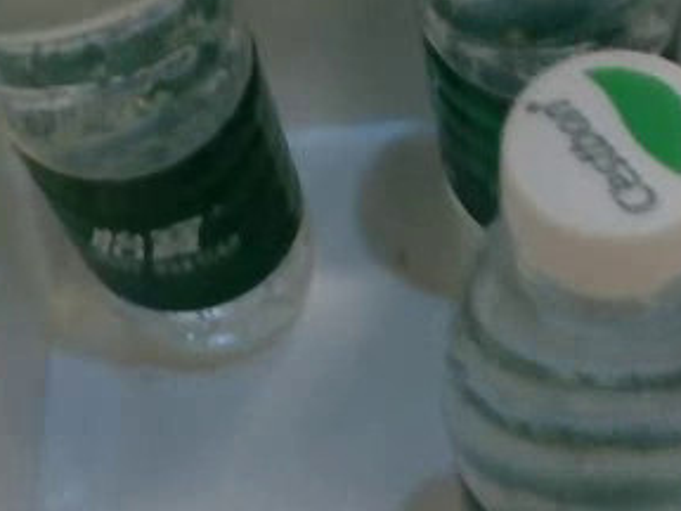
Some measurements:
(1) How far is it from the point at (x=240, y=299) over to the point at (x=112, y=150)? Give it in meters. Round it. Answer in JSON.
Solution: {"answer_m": 0.07}
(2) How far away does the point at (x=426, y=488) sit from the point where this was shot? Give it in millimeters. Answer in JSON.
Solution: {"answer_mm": 379}
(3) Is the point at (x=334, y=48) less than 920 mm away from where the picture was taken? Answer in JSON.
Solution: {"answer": true}
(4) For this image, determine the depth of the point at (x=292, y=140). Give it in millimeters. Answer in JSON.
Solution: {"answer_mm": 447}
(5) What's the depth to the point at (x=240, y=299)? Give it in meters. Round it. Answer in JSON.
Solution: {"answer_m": 0.38}
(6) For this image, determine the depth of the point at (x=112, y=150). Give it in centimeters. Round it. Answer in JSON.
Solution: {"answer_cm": 32}
